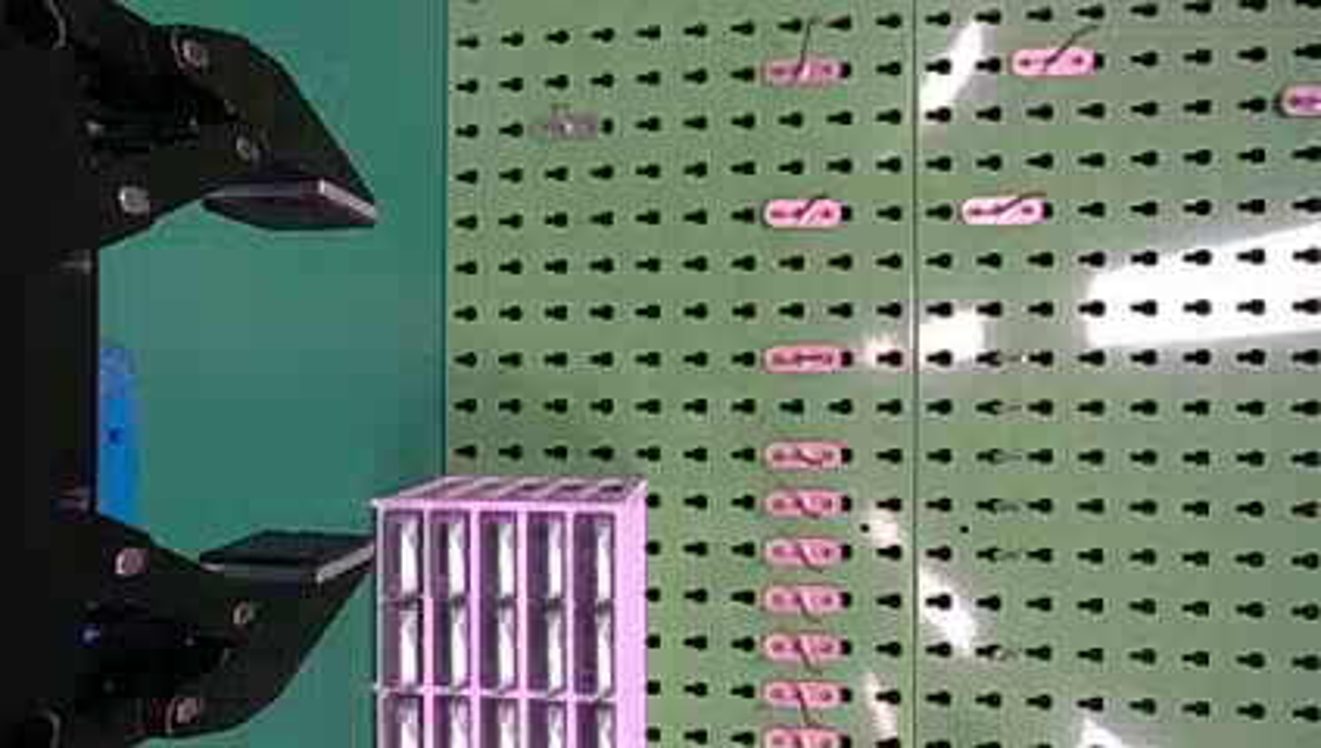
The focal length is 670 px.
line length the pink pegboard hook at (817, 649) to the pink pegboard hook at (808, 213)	44.7 cm
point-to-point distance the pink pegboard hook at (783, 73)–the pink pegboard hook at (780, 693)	64.3 cm
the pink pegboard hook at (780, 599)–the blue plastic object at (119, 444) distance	60.1 cm
